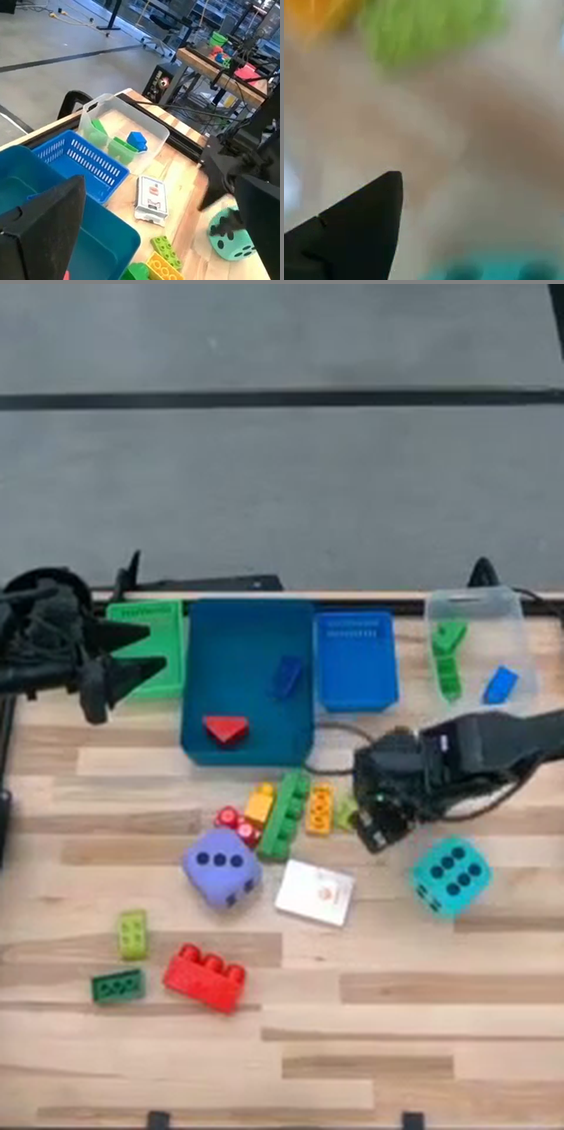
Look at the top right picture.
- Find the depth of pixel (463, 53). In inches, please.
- 6.6 inches
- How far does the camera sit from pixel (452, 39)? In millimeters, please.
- 157 millimeters
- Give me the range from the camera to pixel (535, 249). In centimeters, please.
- 17.9 centimeters
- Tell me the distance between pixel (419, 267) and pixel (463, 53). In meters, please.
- 0.112 meters
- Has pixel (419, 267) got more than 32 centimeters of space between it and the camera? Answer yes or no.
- no
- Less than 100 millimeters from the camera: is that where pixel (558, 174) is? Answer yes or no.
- no
